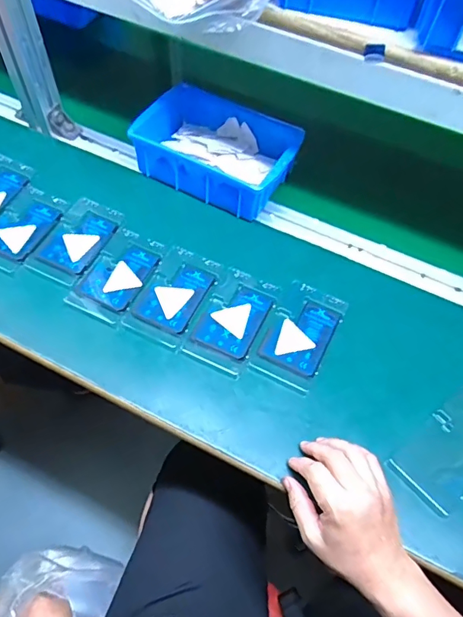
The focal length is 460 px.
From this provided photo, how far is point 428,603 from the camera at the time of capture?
0.380 m

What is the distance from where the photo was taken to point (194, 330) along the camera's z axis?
52.6 cm

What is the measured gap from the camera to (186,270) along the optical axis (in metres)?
0.568

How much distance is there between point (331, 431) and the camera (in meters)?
0.479

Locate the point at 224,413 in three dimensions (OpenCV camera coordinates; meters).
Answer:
(-0.007, 0.111, 0.483)

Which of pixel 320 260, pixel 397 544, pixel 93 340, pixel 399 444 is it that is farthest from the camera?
pixel 320 260

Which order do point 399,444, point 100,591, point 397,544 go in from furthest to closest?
point 100,591
point 399,444
point 397,544

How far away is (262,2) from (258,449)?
41.7cm

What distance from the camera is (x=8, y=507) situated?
3.476 feet

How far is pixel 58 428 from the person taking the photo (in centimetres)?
108.9

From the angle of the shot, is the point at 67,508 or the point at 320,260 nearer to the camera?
the point at 320,260

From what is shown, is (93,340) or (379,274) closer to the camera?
(93,340)

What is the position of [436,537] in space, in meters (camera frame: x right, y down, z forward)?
(0.192, 0.216, 0.428)

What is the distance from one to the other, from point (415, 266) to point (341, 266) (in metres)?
0.100

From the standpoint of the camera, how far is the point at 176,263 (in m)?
0.571

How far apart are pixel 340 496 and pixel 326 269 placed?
276 millimetres

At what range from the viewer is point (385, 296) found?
1.848 ft

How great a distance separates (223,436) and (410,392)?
0.210 m

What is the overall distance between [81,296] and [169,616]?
0.376m

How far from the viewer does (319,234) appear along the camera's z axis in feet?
2.061

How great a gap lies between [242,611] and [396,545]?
0.739ft

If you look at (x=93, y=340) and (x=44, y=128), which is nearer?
(x=93, y=340)

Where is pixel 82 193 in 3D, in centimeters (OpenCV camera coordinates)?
(-19.8, -15.2, 61.9)
